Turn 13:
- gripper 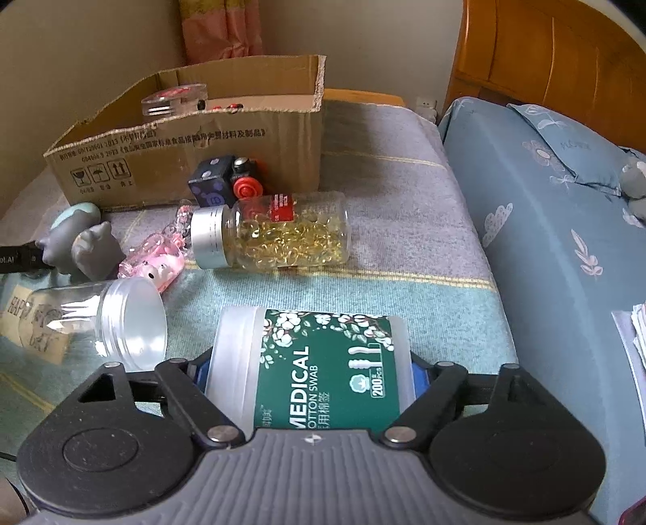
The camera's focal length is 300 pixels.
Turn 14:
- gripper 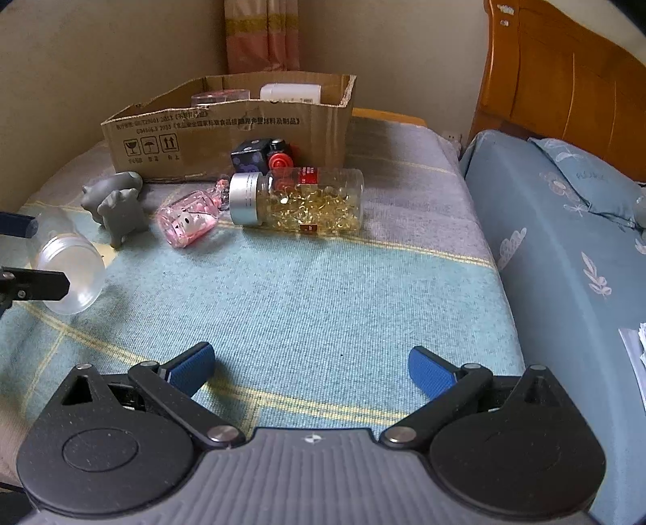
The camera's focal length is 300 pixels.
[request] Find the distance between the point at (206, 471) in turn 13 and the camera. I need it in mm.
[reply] 42 mm or so.
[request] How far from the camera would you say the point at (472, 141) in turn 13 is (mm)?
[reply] The point at (472, 141) in turn 13 sits about 687 mm away.
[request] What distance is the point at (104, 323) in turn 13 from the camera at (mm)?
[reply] That's 114 mm.
